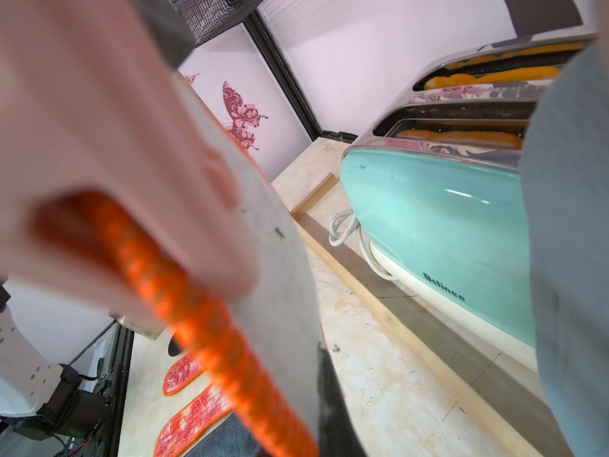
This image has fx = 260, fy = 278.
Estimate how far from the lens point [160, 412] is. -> 44.3 cm
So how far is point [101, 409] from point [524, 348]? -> 66.8 cm
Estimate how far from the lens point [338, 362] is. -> 32.5 cm
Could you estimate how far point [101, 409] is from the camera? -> 49.3 cm
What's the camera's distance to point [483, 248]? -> 16.7 cm
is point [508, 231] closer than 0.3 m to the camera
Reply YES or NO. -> YES
